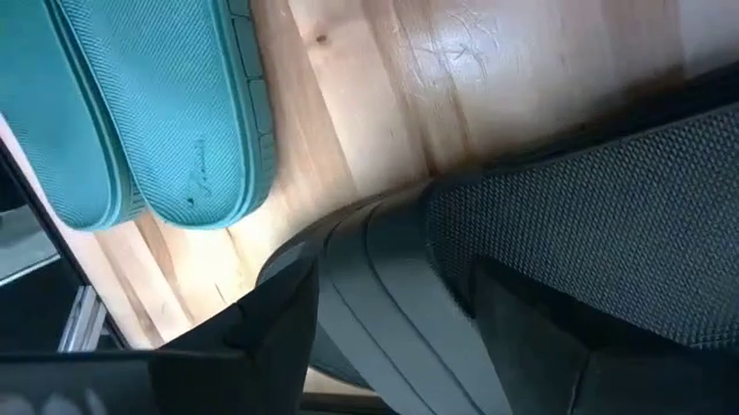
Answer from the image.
The distance separating the slide seen at x=393, y=277 and pixel x=340, y=65 is roughly 8.1 centimeters.
From the viewpoint of this photo, the textured strap seen at x=601, y=219 is 10.4 centimeters away.
Given pixel x=117, y=308 and the slide seen at x=393, y=277, the farther one from the lens is pixel x=117, y=308.
The scene depth at pixel x=340, y=65 is 14.1 centimeters.
Compared with pixel x=512, y=30, pixel x=46, y=344 is farther from the lens by 18.7 centimeters.
From the lens, pixel x=400, y=98 is about 13.8 centimeters away.
